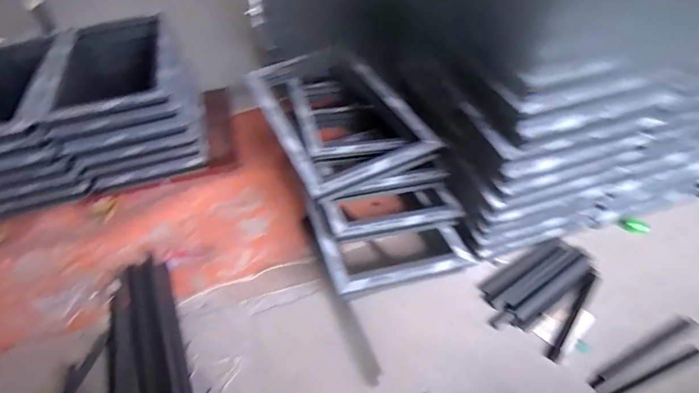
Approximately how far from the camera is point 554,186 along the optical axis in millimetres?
1480

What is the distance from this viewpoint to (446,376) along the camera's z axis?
1.409 m

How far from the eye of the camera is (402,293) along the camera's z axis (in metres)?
1.536

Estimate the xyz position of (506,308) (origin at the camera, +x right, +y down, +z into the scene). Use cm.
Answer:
(60.5, 43.6, 154.4)

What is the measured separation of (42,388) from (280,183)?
1296mm

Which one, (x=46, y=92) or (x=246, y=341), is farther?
(x=46, y=92)

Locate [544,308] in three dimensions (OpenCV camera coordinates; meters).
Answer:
(0.759, 0.440, 1.558)

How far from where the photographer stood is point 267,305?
1640 mm

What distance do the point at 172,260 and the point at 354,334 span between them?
910 millimetres

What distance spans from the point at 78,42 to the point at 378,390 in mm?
2308

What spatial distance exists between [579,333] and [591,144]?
2.301ft

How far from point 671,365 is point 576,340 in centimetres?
30.3

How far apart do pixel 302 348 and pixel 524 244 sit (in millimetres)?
1011

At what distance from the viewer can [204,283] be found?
5.676 ft

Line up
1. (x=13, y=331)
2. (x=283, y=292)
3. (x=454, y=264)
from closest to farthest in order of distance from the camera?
(x=454, y=264), (x=283, y=292), (x=13, y=331)

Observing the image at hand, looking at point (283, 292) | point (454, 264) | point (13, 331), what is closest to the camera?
point (454, 264)

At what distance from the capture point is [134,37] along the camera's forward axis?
2.283 metres

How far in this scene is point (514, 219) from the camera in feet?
5.014

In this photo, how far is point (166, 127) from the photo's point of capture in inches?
72.55

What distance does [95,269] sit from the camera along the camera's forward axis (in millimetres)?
1936

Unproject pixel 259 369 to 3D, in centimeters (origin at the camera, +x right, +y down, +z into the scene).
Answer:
(-33.2, 64.4, 146.6)

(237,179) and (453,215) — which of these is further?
(237,179)

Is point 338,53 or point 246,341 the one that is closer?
point 246,341
